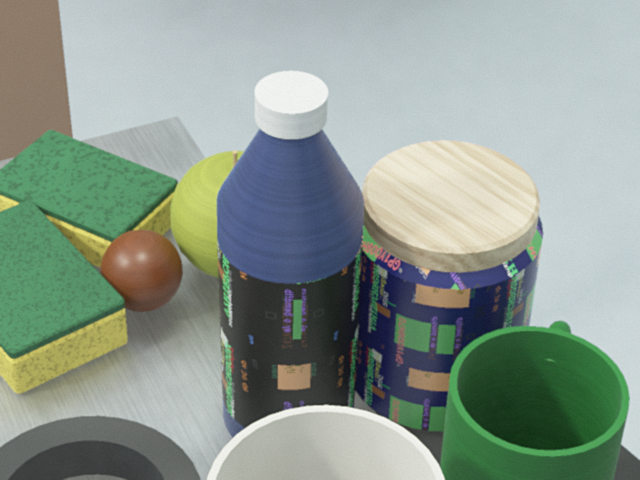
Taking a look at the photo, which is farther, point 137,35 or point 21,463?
point 137,35

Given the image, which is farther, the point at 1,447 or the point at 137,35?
the point at 137,35

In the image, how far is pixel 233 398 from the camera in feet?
2.366

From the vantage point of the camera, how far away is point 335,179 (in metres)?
0.647

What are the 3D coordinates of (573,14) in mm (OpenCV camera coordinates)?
(410, -365, 2480)

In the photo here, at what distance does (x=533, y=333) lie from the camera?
656 mm

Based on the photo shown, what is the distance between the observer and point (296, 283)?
0.656 meters

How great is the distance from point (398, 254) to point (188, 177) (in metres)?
0.165

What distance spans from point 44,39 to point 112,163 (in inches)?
12.33

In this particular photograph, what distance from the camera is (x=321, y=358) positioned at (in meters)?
0.691

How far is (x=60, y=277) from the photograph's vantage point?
2.559 feet

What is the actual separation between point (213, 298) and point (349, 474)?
216 millimetres

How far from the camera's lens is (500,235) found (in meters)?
0.676

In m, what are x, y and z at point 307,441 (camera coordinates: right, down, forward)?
(-0.005, 0.081, 0.613)

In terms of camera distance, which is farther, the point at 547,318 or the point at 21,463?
the point at 547,318

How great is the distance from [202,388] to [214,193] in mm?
100

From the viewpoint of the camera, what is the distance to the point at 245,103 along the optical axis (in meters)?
2.276

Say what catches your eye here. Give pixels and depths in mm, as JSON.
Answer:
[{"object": "mug", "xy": [534, 408], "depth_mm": 686}]
